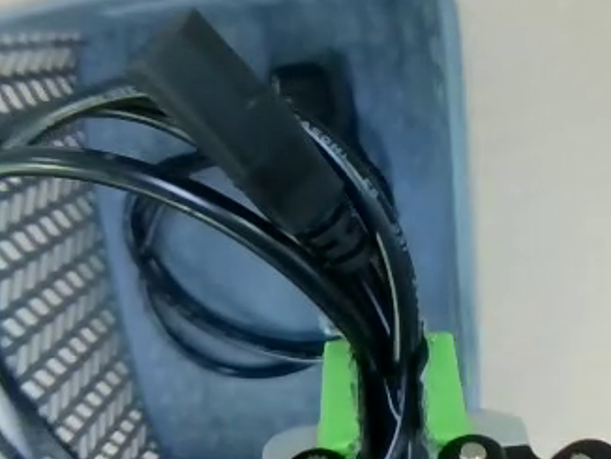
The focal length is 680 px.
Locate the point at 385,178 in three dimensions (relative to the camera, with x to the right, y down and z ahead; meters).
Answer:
(0.043, -0.027, 0.363)

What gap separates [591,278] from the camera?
14.19 inches

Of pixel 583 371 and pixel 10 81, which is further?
pixel 583 371

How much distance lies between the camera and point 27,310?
1.064 feet

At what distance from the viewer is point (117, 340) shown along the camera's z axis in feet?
1.36

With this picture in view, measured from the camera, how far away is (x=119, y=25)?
1.084 ft

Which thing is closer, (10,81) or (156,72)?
(156,72)

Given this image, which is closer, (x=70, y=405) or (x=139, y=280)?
(x=70, y=405)

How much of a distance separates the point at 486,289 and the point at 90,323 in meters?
0.23

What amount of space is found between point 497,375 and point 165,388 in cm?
21.3

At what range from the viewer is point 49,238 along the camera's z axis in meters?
0.35

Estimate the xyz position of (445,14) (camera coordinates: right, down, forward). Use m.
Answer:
(0.045, -0.072, 0.214)

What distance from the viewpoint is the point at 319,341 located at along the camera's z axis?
40.0 cm

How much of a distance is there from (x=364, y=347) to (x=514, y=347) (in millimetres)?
271

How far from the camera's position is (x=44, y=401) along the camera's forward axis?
0.33 meters

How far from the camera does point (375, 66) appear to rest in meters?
0.35

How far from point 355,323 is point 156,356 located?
316mm
